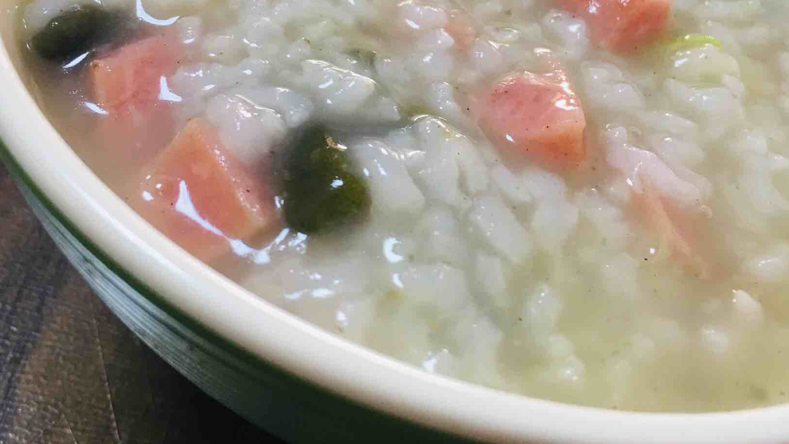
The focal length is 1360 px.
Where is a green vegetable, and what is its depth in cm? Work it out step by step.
Pixel: (321, 183)
Opposite edges: (307, 126), (332, 228)
Span in the image = √((332 − 307)² + (228 − 126)²) = 105 px
True span ≈ 1.4 cm
Depth = focal length × true span ÷ span in the image = 1360 × 1.4 ÷ 105 = 18.1 cm
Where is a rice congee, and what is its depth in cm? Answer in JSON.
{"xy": [493, 105], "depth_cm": 20.0}
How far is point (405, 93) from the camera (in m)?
0.199
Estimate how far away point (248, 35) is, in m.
0.201
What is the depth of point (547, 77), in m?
0.205
